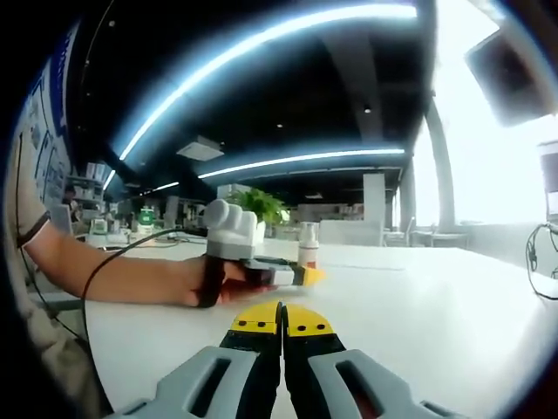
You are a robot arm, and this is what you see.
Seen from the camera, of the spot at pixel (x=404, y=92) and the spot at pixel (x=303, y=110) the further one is the spot at pixel (x=303, y=110).
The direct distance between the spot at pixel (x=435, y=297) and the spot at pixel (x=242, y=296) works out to 32 centimeters.
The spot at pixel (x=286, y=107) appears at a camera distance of 256 centimeters.
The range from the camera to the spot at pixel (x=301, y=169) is 474 centimeters.
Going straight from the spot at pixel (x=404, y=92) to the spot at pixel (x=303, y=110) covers 164 centimeters.
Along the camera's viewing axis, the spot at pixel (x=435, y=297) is 21 centimeters out.
